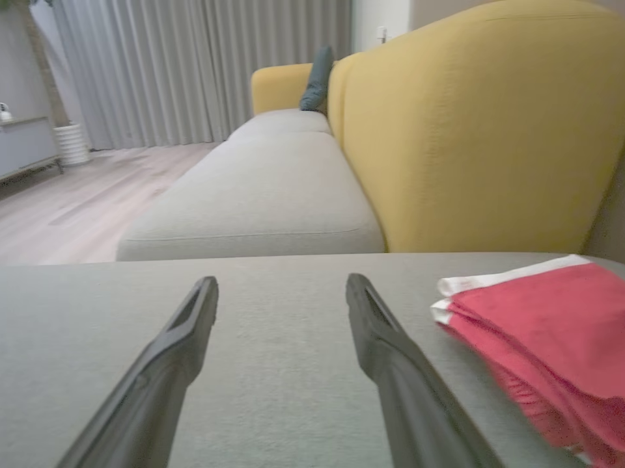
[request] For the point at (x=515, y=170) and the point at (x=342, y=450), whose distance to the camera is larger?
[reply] point at (x=515, y=170)
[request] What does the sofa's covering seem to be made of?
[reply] Woven upholstery fabric
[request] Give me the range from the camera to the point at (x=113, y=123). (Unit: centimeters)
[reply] 358.7
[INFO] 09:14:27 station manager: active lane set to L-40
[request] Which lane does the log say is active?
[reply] The log says the active lane is L-40.
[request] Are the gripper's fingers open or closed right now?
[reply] The gripper is open, with a clear gap between its two fingers.
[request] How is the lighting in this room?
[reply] The room is evenly lit with soft, bright light.
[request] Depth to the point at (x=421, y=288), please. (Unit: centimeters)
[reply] 36.5
